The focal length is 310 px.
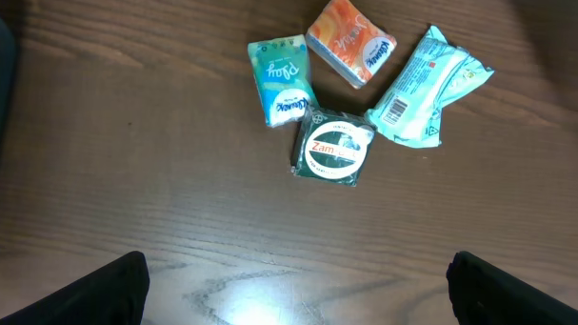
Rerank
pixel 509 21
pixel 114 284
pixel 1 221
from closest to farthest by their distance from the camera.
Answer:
1. pixel 114 284
2. pixel 1 221
3. pixel 509 21

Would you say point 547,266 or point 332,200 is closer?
point 332,200

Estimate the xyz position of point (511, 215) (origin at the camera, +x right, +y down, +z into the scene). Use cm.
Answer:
(24.8, 5.9, 33.5)

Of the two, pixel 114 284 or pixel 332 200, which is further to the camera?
pixel 332 200

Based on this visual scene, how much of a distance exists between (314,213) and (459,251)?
0.171 meters

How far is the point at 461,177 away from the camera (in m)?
0.328

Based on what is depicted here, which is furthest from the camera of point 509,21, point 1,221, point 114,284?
point 509,21

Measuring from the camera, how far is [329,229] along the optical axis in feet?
1.030

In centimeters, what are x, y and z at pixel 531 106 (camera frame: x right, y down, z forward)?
(27.3, -6.3, 33.7)

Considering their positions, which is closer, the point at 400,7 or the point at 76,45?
the point at 76,45

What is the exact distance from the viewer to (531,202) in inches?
13.29

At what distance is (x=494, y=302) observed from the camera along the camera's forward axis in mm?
69

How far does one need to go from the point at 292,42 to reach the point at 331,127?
84mm

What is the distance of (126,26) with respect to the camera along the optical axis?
292 millimetres

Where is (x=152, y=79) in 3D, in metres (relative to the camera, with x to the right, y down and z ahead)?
(-0.129, -0.079, 0.295)

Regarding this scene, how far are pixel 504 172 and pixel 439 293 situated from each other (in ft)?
0.495

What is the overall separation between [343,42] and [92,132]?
0.246 metres

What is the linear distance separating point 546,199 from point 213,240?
0.368 m

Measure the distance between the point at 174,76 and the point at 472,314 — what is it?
0.295 m

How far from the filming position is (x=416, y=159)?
0.323m

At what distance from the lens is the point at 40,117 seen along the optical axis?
285 mm

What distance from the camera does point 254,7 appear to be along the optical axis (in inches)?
11.97

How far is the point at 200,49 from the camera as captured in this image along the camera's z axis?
299 mm
